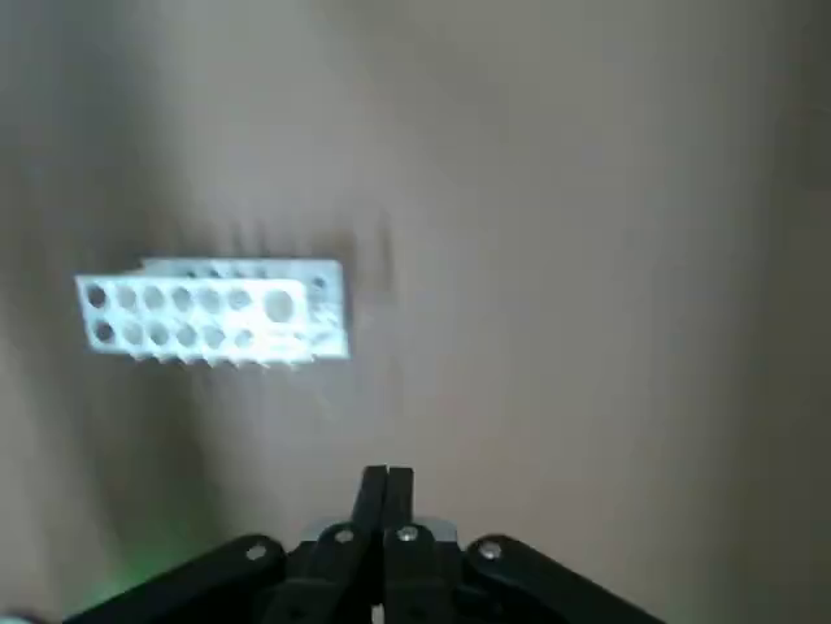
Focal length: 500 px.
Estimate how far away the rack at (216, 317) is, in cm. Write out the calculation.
Actual size ~ 23.9 cm
Edges: (82, 311), (344, 311)
Apparent size = 344 - 82 = 262 px
Distance = focal length * actual size / apparent size = 500 * 23.9 / 262 = 45.6 cm
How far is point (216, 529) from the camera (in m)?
0.621
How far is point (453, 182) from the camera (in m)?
0.454
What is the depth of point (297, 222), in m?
0.495
